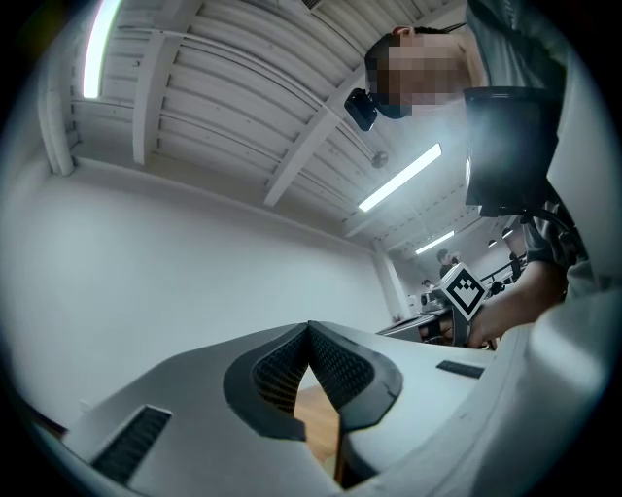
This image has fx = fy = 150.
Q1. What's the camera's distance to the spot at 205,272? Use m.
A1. Its depth is about 0.996 metres.

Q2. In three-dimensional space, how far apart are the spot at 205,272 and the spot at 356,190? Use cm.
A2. Best guess: 191.6 centimetres.

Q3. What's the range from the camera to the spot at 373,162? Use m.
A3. Looks like 1.050 metres.

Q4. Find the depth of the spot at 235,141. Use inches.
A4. Its depth is about 43.2 inches.

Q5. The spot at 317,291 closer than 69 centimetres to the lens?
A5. no

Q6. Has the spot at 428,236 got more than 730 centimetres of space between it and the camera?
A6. no

